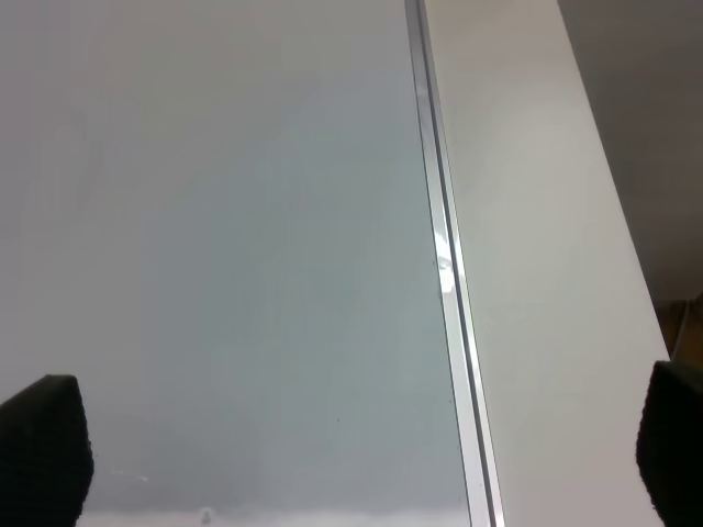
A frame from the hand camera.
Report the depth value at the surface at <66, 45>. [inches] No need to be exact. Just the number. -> 22
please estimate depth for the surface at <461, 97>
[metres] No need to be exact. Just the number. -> 0.59
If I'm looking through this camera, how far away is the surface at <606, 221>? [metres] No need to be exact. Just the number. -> 0.52
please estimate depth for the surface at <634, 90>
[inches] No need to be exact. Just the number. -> 38
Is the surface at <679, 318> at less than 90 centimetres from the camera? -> No
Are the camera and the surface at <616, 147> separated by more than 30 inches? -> Yes
